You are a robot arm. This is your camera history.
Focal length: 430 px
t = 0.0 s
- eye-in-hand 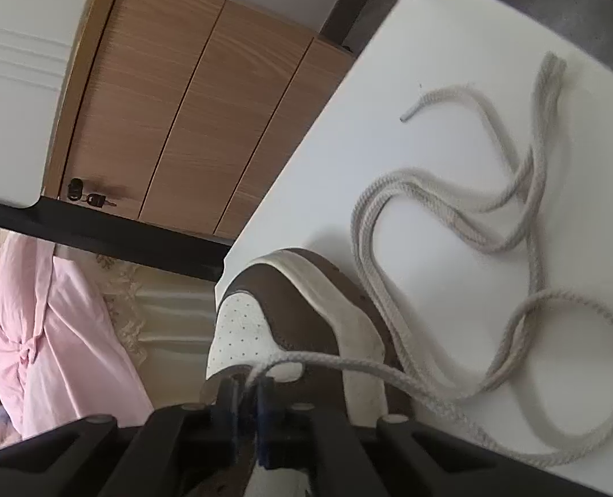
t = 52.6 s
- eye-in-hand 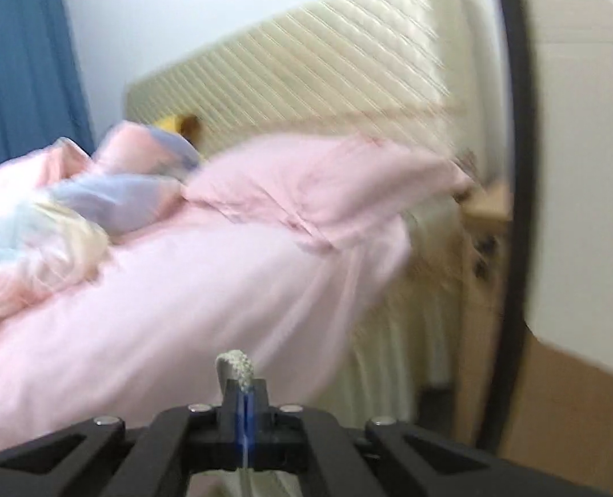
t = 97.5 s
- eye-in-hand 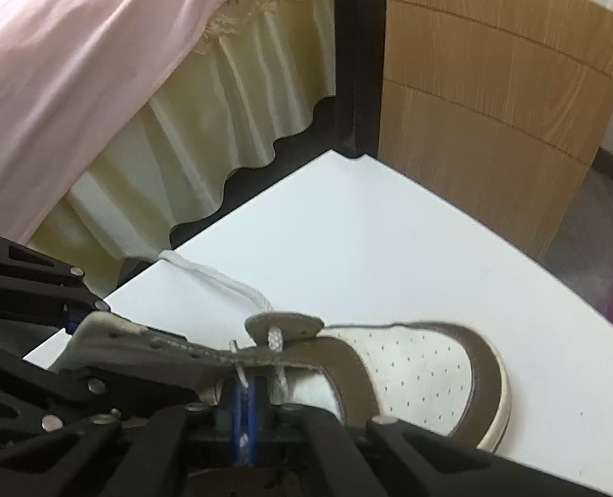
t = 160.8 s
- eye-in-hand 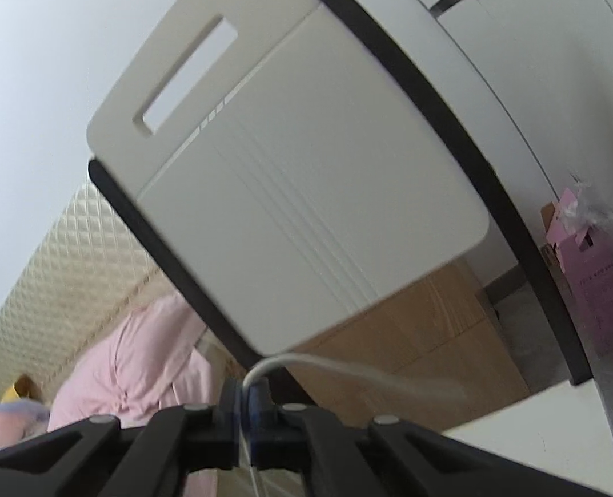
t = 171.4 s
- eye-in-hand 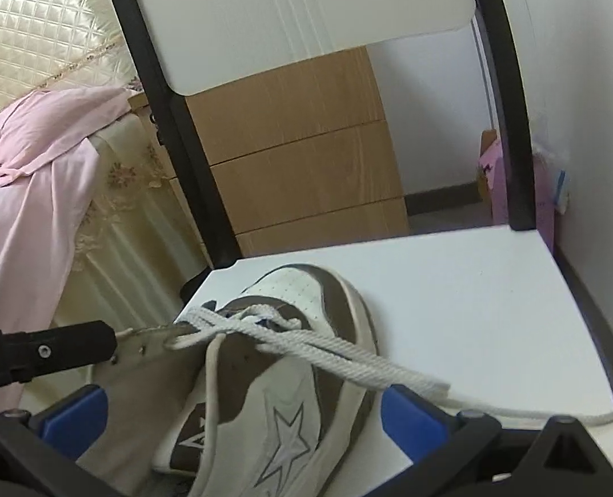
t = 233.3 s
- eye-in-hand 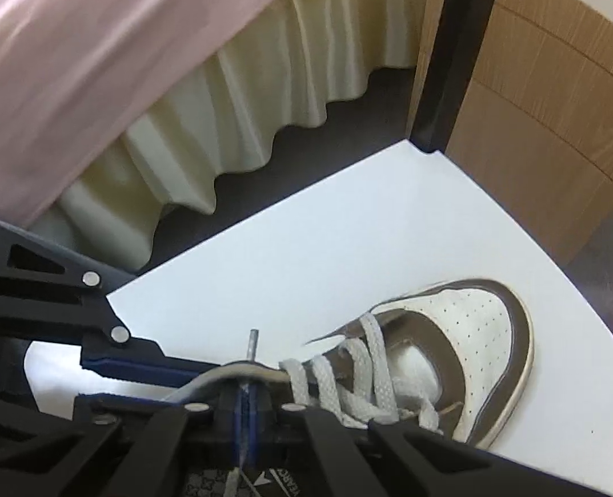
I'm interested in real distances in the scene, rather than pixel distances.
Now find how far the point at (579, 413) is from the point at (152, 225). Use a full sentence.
The distance of the point at (152, 225) from the point at (579, 413) is about 21.4 in.

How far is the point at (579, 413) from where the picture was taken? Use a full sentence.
The point at (579, 413) has a depth from the camera of 9.4 in.

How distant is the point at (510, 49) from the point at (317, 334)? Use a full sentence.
The direct distance between the point at (317, 334) and the point at (510, 49) works out to 20.1 in.

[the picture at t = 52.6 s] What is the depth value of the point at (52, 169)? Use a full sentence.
The camera's distance to the point at (52, 169) comes out to 42.7 in.

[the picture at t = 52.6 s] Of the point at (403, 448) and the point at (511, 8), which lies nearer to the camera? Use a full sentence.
Between the point at (403, 448) and the point at (511, 8), the one that comes first in depth is the point at (403, 448).

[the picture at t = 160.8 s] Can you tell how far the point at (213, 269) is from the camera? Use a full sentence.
From the lens, the point at (213, 269) is about 18.0 in away.

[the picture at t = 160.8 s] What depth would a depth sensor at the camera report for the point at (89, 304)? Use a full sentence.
The estimated depth of the point at (89, 304) from the camera is 48.6 in.

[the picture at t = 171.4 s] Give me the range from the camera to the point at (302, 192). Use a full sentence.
The point at (302, 192) appears at a camera distance of 30.1 in.

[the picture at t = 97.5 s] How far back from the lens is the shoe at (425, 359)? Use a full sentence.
In camera coordinates, the shoe at (425, 359) has a depth of 7.0 in.

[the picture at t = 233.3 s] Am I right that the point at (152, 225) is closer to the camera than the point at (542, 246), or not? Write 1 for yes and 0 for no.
1

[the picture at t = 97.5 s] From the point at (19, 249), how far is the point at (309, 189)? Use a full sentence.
The straight-line distance between the point at (19, 249) and the point at (309, 189) is 8.6 in.

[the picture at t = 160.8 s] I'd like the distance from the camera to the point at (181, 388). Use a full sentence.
The point at (181, 388) appears at a camera distance of 30.8 in.

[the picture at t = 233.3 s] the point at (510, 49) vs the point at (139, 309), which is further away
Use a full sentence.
When the point at (510, 49) and the point at (139, 309) are compared by camera distance, the farther is the point at (510, 49).

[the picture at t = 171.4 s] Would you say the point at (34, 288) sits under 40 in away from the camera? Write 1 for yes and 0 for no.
1

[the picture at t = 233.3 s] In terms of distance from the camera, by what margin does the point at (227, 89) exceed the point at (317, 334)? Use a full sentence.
Along the depth axis, the point at (227, 89) lies beyond the point at (317, 334) by 10.3 in.

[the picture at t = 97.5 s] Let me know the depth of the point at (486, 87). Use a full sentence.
The range from the camera to the point at (486, 87) is 21.4 in.

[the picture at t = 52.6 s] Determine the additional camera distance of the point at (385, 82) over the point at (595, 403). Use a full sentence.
Along the depth axis, the point at (385, 82) lies beyond the point at (595, 403) by 17.1 in.

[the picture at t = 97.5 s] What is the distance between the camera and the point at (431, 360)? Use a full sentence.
The depth at the point at (431, 360) is 7.0 in.

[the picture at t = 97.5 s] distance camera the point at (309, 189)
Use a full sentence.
The point at (309, 189) appears at a camera distance of 13.2 in.

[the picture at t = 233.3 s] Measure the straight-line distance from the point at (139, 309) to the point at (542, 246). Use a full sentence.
The distance separating the point at (139, 309) and the point at (542, 246) is roughly 27.4 in.

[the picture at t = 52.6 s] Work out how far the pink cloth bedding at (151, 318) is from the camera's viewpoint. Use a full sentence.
The pink cloth bedding at (151, 318) has a depth from the camera of 19.5 in.

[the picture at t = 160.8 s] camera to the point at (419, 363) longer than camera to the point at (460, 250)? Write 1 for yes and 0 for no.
1

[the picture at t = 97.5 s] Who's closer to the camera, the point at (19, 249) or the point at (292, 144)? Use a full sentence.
Between the point at (19, 249) and the point at (292, 144), the one closer to the camera is the point at (19, 249).

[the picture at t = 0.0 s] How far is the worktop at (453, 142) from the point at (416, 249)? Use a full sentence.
Measured in 3D, the distance from the worktop at (453, 142) to the point at (416, 249) is 2.2 in.

